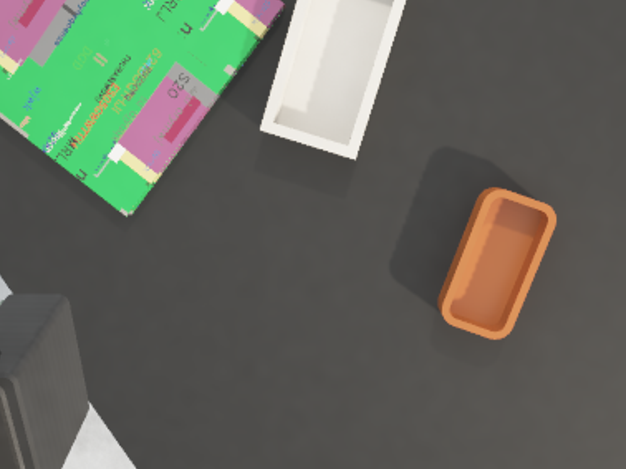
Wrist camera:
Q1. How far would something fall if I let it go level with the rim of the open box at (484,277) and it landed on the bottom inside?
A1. 1.4 cm

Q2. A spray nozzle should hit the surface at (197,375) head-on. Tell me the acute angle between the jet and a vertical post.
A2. 0 deg

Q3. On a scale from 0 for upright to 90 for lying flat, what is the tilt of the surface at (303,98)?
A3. 90 deg

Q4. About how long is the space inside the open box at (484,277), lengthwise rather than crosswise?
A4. 7.6 cm

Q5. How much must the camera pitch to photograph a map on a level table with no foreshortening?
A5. 8 deg

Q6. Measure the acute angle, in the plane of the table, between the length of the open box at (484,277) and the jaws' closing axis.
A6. 71 deg

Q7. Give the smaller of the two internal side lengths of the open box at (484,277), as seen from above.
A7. 3.5 cm

